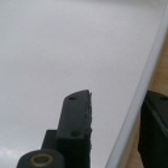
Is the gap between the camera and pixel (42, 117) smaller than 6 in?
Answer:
no
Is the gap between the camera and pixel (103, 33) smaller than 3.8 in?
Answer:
no
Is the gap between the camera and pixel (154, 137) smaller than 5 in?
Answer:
yes
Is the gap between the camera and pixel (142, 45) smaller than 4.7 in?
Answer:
no
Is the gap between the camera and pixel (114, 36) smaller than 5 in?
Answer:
no
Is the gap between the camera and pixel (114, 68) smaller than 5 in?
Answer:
no
